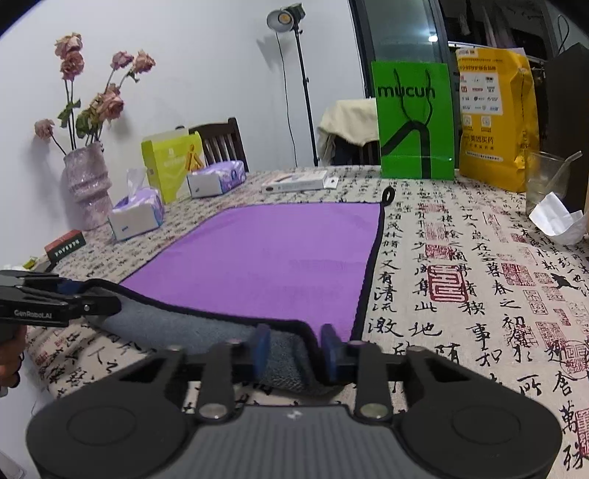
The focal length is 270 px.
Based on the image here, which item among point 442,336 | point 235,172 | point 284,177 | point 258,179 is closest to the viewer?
point 442,336

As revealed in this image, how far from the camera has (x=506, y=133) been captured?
378 mm

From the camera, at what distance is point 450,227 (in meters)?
0.308

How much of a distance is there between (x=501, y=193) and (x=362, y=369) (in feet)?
1.771

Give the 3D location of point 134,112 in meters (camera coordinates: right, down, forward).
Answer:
(-0.601, -0.565, 0.768)

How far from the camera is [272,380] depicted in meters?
0.150

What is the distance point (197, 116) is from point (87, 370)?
1.210 m

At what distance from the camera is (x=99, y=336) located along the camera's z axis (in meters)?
0.213

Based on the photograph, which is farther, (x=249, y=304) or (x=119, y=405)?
(x=249, y=304)

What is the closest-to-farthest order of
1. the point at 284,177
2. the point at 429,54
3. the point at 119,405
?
the point at 119,405 < the point at 284,177 < the point at 429,54

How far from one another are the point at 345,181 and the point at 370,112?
930 mm

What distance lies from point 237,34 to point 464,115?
1.483 m

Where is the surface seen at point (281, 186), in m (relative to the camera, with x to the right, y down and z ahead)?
(-0.032, -0.161, 0.546)

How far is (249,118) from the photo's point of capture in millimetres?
1405

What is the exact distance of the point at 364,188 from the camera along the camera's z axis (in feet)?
1.680

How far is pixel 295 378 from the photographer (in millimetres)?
144

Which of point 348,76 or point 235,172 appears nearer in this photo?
point 235,172

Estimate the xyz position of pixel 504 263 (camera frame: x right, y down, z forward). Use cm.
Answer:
(21.3, -0.2, 22.2)

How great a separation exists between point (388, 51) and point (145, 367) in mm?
2267

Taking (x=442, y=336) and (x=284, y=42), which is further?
(x=284, y=42)

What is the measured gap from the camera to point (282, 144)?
1732mm

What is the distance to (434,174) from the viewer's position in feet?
1.716

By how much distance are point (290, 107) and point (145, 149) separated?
52.57 inches
